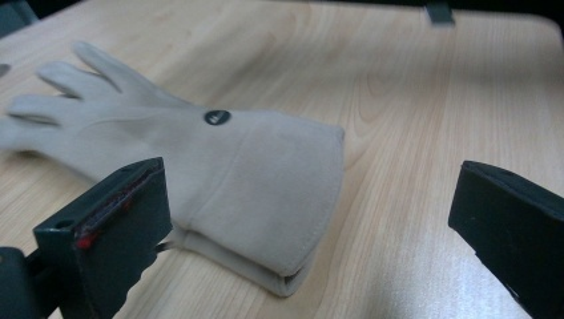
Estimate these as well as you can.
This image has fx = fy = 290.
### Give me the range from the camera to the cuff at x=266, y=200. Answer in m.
0.150 m

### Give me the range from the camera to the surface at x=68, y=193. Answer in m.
0.181 m

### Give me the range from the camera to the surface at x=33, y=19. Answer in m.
1.287 m

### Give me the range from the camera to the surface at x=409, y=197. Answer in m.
0.156 m

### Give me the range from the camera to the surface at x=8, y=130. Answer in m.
0.199 m

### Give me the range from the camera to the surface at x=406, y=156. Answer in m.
0.176 m

